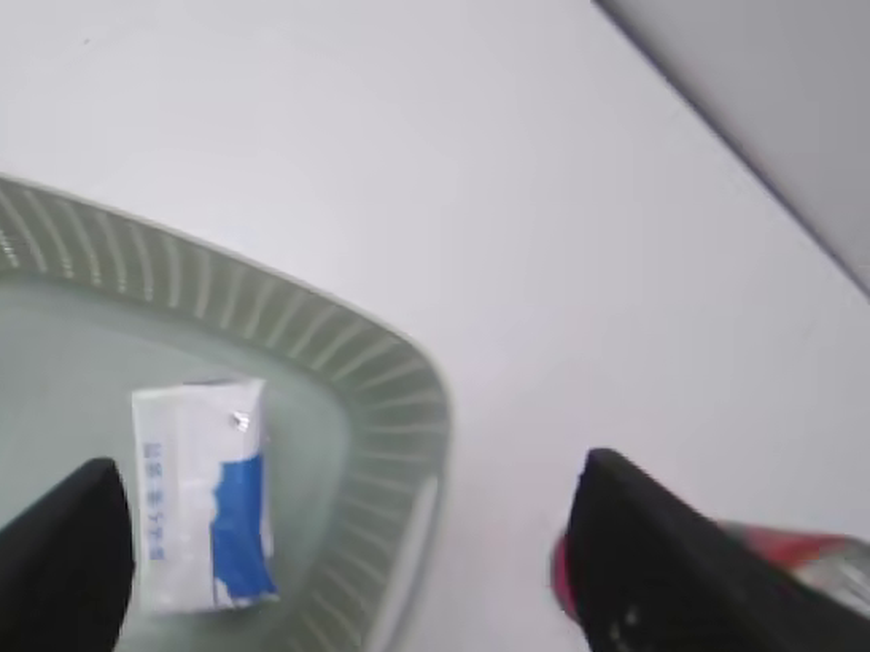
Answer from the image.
<question>I need to line up with the basket at [377, 415]. How far sideways? Measure in centimetres. Digits only. Positive means left. If it isn't there, say "missing".</question>
<answer>-1.2</answer>
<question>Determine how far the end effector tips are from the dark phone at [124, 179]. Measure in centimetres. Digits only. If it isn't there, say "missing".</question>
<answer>missing</answer>
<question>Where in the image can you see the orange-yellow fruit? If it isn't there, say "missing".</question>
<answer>missing</answer>
